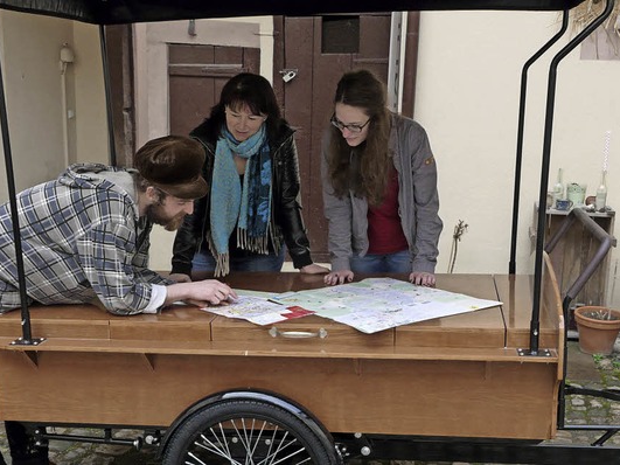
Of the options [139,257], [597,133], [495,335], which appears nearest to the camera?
[495,335]

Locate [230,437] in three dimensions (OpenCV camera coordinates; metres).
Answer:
(-0.27, 0.70, 2.44)

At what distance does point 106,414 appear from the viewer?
239 cm

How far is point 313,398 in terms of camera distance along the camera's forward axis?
7.62 feet

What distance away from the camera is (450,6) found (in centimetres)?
264

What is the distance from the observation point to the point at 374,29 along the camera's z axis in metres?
4.95

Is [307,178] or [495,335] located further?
[307,178]

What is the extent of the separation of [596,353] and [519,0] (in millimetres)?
2854

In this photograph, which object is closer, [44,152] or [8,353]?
[8,353]

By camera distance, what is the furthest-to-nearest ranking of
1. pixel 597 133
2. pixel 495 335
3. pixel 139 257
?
1. pixel 597 133
2. pixel 139 257
3. pixel 495 335

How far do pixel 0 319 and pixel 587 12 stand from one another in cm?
260

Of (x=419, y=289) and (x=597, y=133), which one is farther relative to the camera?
(x=597, y=133)

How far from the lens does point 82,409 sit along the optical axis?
2395 millimetres

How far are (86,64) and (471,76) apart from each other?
9.14ft

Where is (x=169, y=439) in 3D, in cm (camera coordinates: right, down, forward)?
(-46, 68, 234)

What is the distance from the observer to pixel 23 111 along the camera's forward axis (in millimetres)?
4914

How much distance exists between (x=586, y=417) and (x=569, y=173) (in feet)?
6.00

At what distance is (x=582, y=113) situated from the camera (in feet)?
15.8

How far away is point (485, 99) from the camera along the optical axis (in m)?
4.88

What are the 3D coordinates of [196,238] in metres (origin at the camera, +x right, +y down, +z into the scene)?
(-0.50, 0.03, 3.13)

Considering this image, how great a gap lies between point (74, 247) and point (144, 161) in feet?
1.17

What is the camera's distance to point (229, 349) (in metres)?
2.24

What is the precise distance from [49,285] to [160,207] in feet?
1.47
